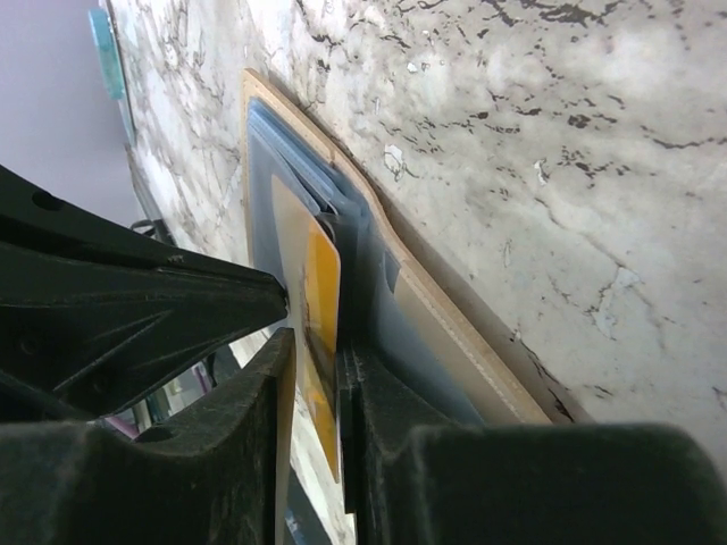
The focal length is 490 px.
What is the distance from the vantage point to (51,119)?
0.597 meters

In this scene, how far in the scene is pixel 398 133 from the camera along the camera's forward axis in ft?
0.365

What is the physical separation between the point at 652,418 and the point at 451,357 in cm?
4.2

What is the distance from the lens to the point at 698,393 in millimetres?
67

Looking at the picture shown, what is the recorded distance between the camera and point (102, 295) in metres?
0.141

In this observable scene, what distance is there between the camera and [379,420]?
7.8 cm

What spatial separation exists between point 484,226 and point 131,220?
0.736m

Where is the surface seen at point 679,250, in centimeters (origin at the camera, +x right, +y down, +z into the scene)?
(4.1, -0.3, 6.5)

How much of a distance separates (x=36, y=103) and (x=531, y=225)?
68.4 cm

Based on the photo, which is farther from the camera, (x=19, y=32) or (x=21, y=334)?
(x=19, y=32)

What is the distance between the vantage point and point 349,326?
0.145 m

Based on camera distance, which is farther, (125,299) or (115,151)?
(115,151)

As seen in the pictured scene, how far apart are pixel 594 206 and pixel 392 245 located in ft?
0.174

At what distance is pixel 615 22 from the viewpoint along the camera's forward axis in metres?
0.065

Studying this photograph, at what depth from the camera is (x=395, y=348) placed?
129 millimetres

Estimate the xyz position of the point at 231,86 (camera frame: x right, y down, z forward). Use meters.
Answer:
(-0.056, -0.079, 0.206)

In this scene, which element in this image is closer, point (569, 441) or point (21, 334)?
point (569, 441)
